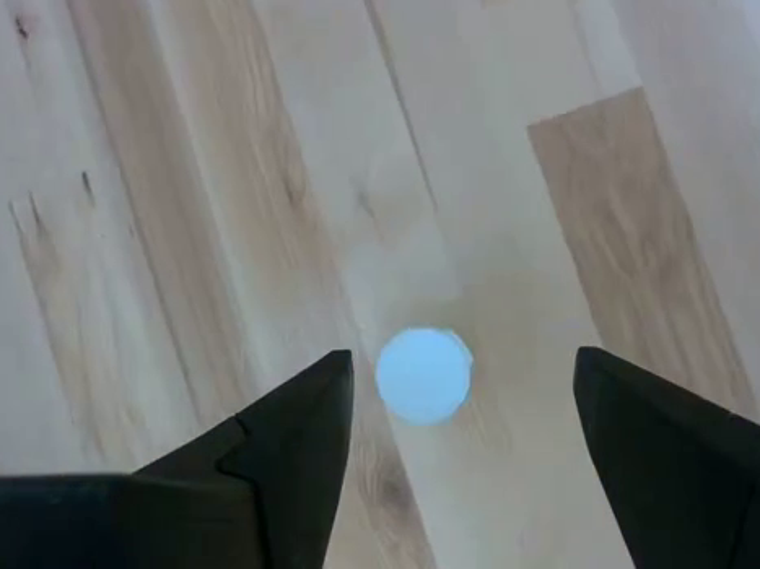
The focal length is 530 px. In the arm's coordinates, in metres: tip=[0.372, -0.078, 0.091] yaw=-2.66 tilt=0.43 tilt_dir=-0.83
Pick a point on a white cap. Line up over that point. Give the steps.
White cap: at (423, 376)
Where the gripper would land: (467, 360)
Offset right in the image: about -0.011 m
Offset up in the image: about -0.004 m
Image right, in the arm's axes = (cos(yaw), sin(yaw)) = (cos(-2.66), sin(-2.66)) = (-0.886, -0.463)
Image up, in the arm's axes = (-sin(yaw), cos(yaw)) = (0.463, -0.886)
Move = offset right * image right + offset up * image up = -0.011 * (-0.886, -0.463) + (-0.004) * (0.463, -0.886) = (0.008, 0.009) m
New position = tip + move = (0.372, -0.078) + (0.008, 0.009) = (0.380, -0.069) m
Length of the move = sqrt(0.008^2 + 0.009^2) = 0.012 m
Lined up to begin with (within 0.02 m)? 0.012 < 0.02, so yes
